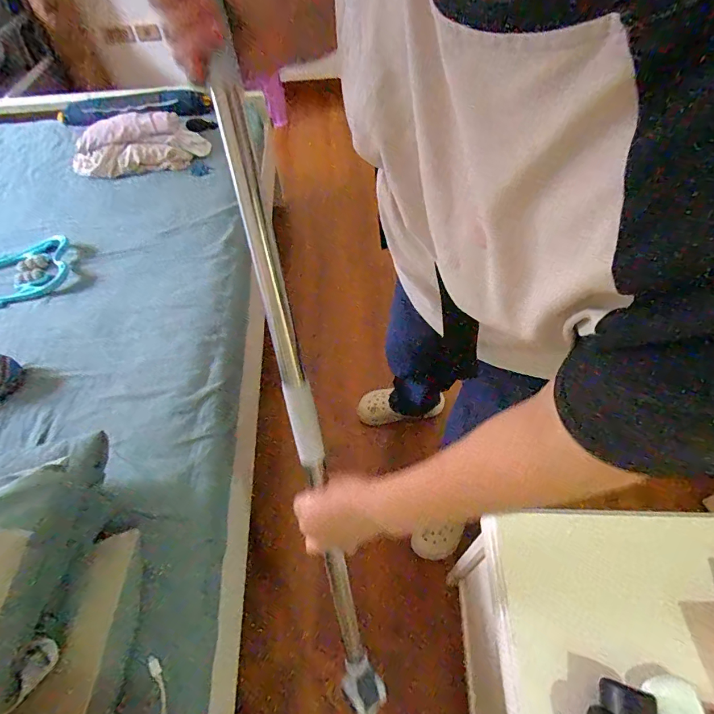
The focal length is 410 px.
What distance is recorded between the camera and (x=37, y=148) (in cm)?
128.6

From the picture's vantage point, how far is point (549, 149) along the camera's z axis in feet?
0.533

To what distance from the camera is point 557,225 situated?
17.7 cm

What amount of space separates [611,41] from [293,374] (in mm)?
338

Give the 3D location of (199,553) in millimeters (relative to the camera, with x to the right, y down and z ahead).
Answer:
(-247, 309, 648)

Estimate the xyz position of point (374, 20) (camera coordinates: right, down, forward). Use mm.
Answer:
(10, -187, 230)

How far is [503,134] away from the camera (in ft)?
0.570

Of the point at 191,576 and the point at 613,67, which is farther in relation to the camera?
the point at 191,576

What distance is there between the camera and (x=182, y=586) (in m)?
0.607

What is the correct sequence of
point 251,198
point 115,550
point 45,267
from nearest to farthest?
point 251,198 → point 115,550 → point 45,267

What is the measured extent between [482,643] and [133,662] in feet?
1.882

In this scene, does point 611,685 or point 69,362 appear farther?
point 69,362

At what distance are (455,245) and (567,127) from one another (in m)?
0.100

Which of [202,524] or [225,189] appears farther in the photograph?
[225,189]

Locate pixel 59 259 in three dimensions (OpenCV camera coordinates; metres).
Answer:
(-0.700, -0.230, 0.975)

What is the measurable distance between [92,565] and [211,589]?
0.619ft

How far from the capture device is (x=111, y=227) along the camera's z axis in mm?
1088

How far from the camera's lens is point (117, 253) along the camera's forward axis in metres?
1.027

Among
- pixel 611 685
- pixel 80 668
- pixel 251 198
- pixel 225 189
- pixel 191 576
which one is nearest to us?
pixel 251 198

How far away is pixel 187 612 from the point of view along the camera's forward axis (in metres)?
0.597

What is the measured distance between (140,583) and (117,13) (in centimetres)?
273.4

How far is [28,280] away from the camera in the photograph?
37.67 inches

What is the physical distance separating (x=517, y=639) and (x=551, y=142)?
0.534 m
